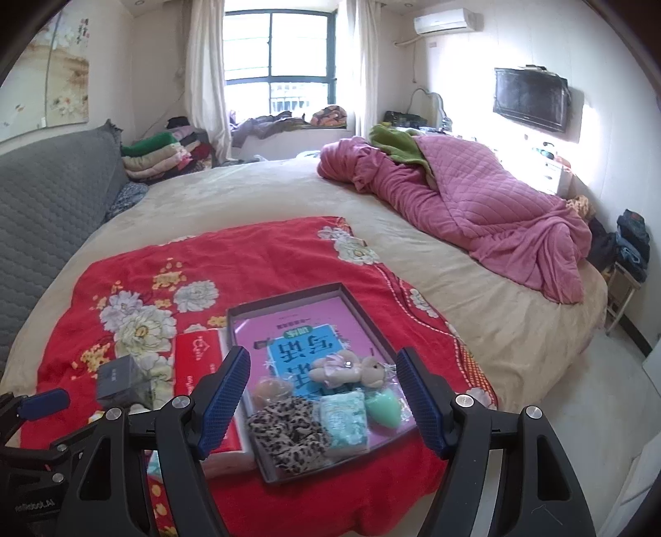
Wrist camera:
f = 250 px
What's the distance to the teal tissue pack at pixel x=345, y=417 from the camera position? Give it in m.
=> About 0.26 m.
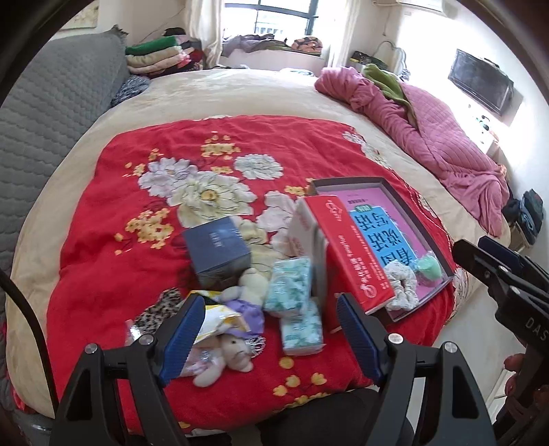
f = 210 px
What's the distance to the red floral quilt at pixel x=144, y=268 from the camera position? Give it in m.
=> About 0.28 m.
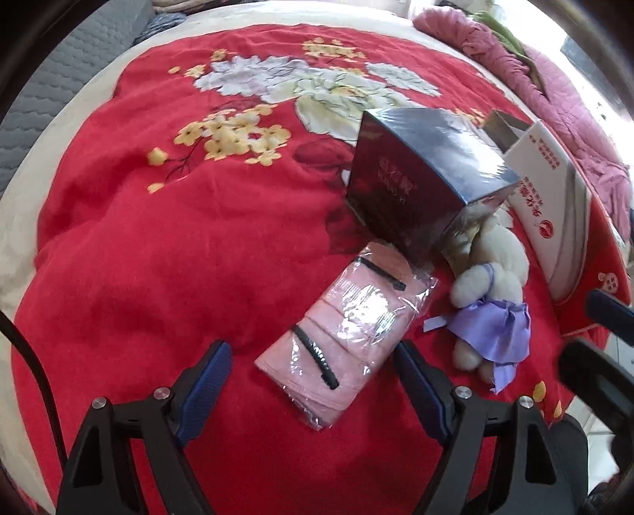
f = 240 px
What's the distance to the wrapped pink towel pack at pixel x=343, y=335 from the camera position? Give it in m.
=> About 0.11 m.
